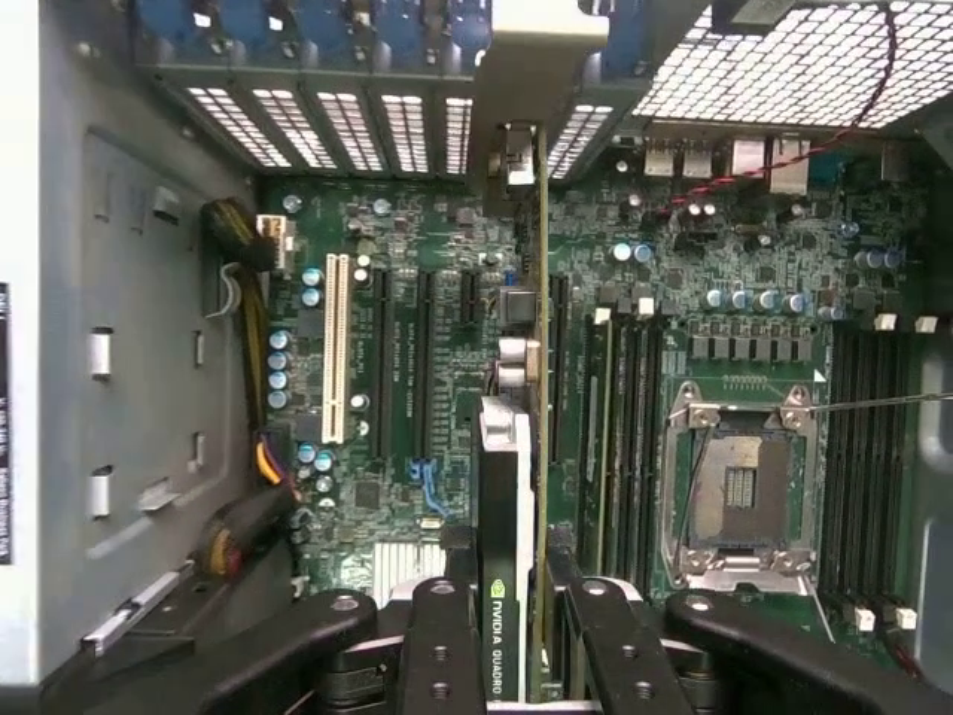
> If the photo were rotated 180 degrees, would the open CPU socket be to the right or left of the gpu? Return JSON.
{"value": "left"}
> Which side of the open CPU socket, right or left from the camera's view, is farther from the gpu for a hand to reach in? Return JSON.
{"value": "right"}
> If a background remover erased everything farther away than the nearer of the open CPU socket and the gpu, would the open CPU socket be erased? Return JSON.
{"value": "yes"}
